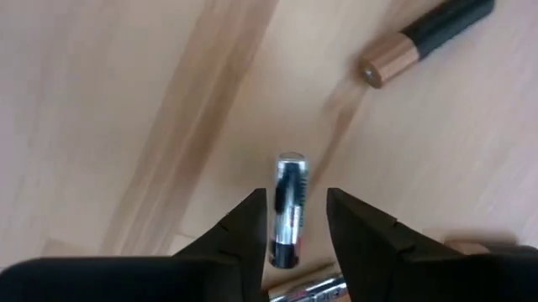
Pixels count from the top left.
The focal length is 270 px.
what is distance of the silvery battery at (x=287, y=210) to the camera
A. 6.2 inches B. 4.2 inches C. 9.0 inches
B.
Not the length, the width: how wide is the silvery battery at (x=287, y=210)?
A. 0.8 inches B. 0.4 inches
B.
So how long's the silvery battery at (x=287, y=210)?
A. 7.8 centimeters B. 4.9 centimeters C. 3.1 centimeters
B.
